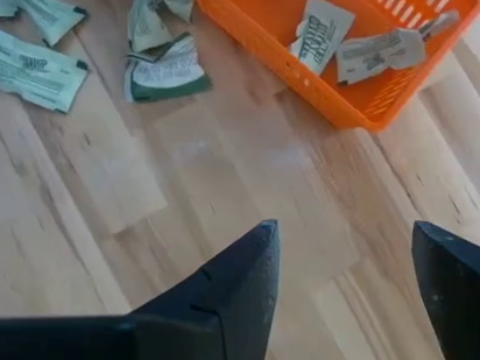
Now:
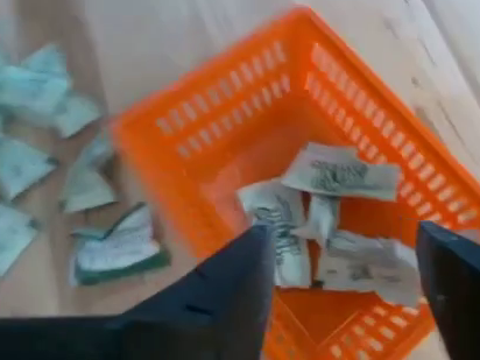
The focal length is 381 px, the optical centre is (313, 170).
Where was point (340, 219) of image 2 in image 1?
[344, 31]
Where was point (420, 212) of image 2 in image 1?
[403, 18]
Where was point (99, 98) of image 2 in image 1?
out of view
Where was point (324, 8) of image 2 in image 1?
out of view
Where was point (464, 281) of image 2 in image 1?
on the gripper
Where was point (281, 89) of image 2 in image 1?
out of view
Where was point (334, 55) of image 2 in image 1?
out of view
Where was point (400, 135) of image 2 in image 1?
out of view
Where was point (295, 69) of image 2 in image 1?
out of view
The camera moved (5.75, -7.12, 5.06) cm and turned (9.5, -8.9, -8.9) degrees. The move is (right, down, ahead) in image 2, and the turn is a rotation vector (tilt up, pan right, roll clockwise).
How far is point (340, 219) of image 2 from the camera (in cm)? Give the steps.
In image 1: (344, 31)
Lens distortion: small
With the camera's turn undone = (344, 31) rotated by (-9.5, 8.9, 8.9) degrees = (418, 107)
Shift in y = 107 - 219 = -112 px
Pixels from centre = 107 - 170 = -63 px
Depth = (focal length * move down - pixels from centre * move ahead) / shift = (381 * (-7.12) - (-63) * 5.06) / (-112) = (-2712.72 - (-318.78)) / (-112) = -2393.94 / (-112) = 21.4 cm
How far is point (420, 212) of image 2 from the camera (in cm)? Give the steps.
In image 1: (403, 18)
Lens distortion: small
With the camera's turn undone = (403, 18) rotated by (-9.5, 8.9, 8.9) degrees = (480, 101)
Shift in y = 101 - 212 = -111 px
Pixels from centre = 101 - 170 = -69 px
Depth = (focal length * move down - pixels from centre * move ahead) / shift = (381 * (-7.12) - (-69) * 5.06) / (-111) = (-2712.72 - (-349.14)) / (-111) = -2363.58 / (-111) = 21.3 cm
